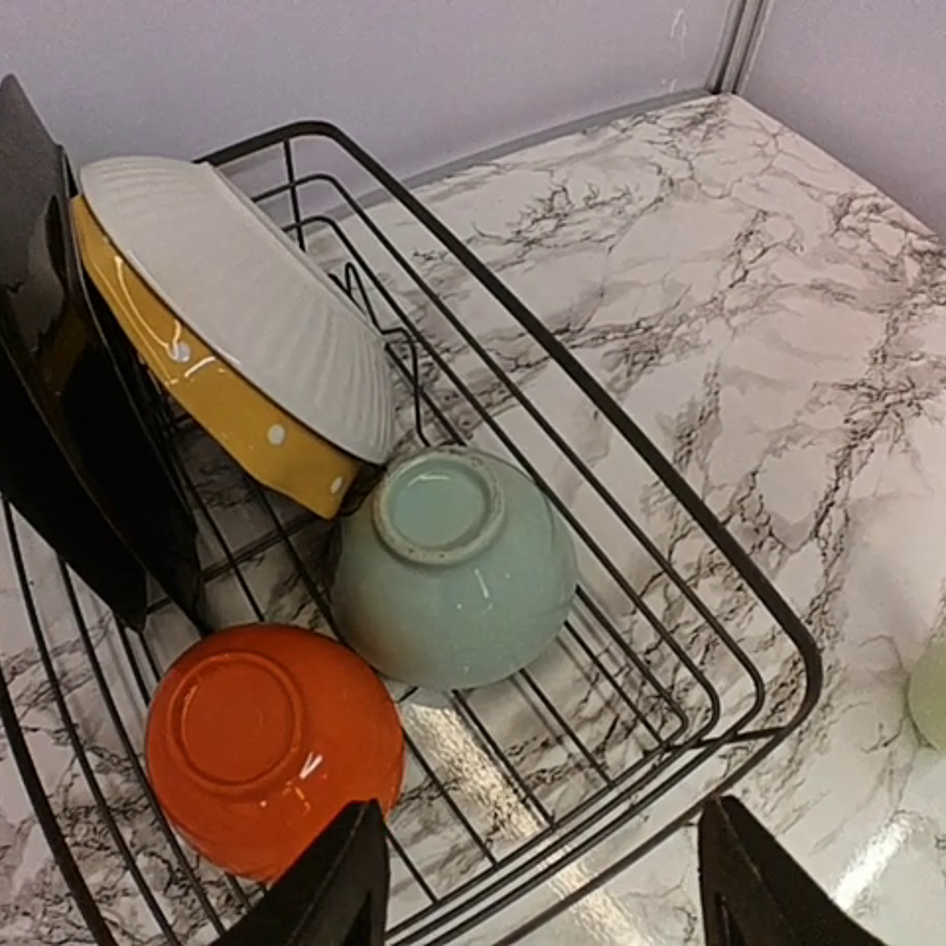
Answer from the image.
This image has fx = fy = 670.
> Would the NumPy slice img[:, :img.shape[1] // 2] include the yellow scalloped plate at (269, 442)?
yes
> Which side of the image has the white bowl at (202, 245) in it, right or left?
left
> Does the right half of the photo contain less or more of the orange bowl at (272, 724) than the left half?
less
